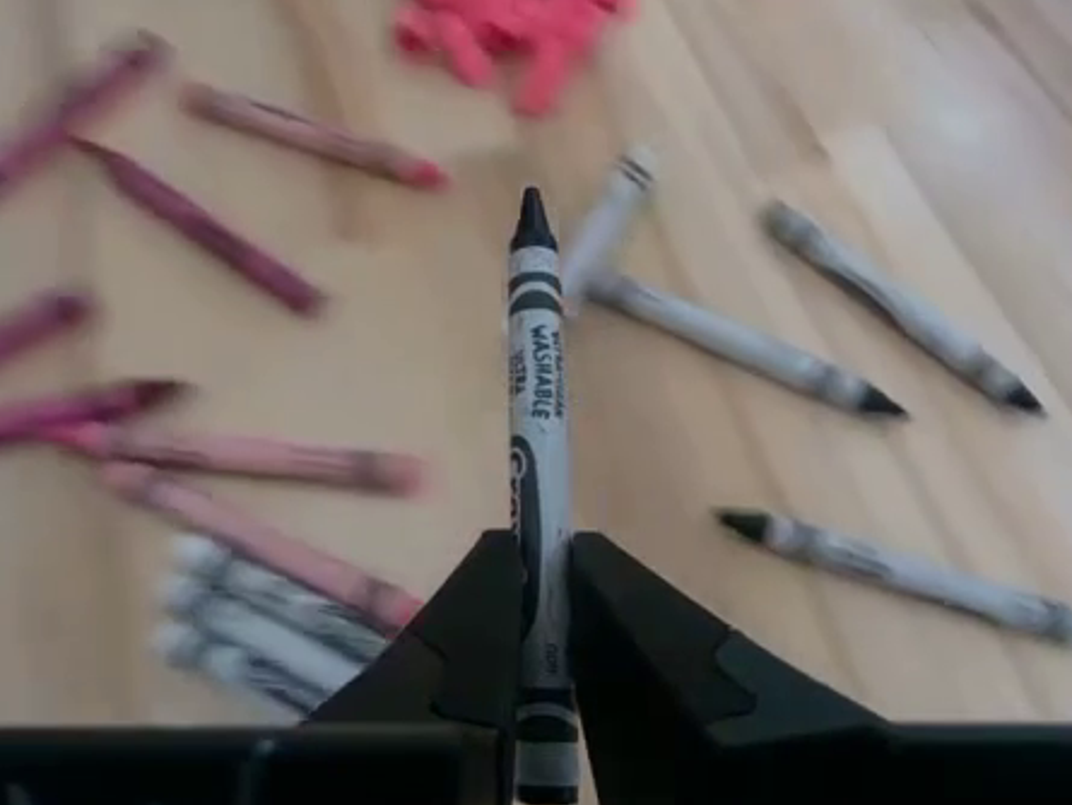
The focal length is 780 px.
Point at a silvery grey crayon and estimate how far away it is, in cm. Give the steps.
Pixel: (788, 225)
Endpoints: (767, 208), (1039, 411)
Span in the image = √((1039 - 767)² + (411 - 208)²) = 339 px
Actual span ≈ 9.3 cm
Depth = focal length × actual span / span in the image = 780 × 9.3 / 339 = 21.4 cm
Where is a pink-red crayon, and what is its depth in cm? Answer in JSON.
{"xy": [136, 59], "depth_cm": 25.1}
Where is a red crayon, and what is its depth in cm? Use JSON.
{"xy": [157, 196], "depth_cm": 22.5}
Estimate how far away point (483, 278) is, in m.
0.224
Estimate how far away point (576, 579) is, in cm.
9.5
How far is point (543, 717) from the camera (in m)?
0.091
